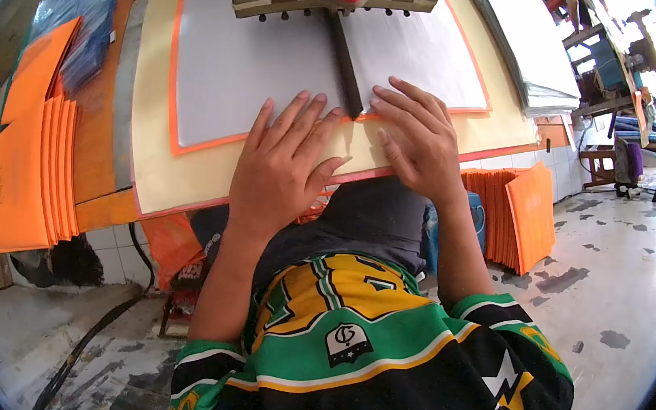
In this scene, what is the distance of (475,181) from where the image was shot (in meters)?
0.918

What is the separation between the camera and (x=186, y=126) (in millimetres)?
270

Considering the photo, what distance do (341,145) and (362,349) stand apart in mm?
240

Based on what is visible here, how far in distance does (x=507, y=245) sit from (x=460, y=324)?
72.8 centimetres

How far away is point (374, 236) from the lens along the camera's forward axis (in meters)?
0.497

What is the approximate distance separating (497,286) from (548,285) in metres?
0.195

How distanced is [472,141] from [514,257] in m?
0.655

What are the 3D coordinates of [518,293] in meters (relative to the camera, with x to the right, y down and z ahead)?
(0.598, 0.283, 0.573)

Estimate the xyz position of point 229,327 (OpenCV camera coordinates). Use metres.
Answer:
(-0.138, 0.176, 0.306)

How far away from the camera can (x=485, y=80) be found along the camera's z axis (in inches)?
12.84

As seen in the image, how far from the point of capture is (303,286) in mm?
366

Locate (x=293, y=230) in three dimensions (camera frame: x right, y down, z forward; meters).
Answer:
(-0.074, 0.056, 0.540)

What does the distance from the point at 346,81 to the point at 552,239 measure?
1031 millimetres

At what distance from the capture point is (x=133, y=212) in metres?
0.283

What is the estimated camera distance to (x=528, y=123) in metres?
0.351

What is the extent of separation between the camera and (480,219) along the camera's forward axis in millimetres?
701

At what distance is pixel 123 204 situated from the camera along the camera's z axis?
281mm

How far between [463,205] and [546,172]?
0.716 meters
